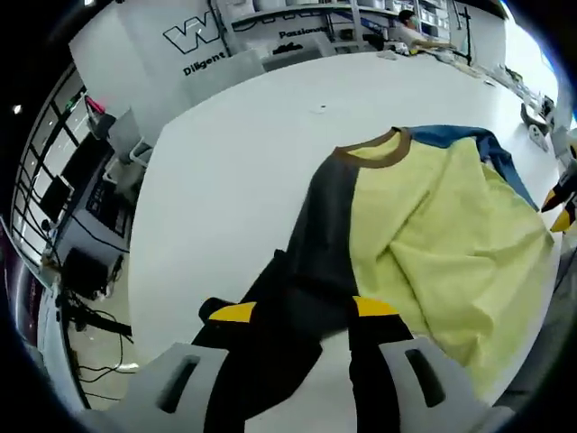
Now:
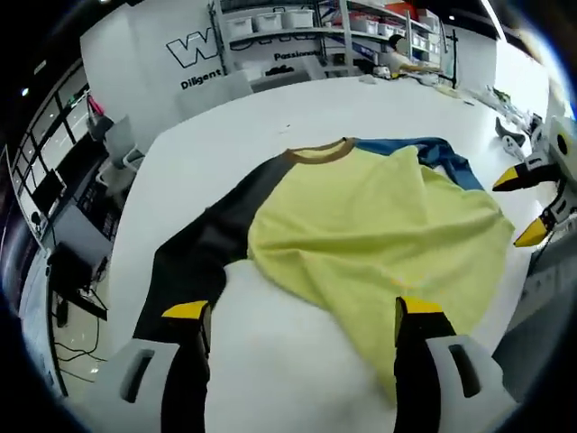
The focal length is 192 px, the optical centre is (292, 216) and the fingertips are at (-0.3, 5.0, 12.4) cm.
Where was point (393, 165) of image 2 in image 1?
[457, 162]
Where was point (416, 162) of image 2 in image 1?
[478, 159]
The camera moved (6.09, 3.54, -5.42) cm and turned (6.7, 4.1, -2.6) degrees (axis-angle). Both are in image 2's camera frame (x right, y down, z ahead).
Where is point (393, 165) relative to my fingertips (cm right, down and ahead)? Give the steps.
Same point in image 1: (457, 162)
Lens distortion: too large to triangulate
Depth: about 26.0 cm
Right of the camera: about 15.6 cm
Down from the camera: about -7.9 cm
Offset = (right, down, depth) - fingertips = (15.6, -7.9, 26.0) - (-0.3, 5.0, 12.4) = (15.9, -12.9, 13.6) cm
Between the fingers? no
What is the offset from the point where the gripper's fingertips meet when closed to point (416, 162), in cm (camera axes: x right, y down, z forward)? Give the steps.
Same point in image 1: (478, 159)
Lens distortion: too large to triangulate
Depth: about 24.0 cm
Right of the camera: about 19.0 cm
Down from the camera: about -8.3 cm
Offset = (right, down, depth) - fingertips = (19.0, -8.3, 24.0) - (-0.3, 5.0, 12.4) = (19.3, -13.3, 11.6) cm
Between the fingers? no
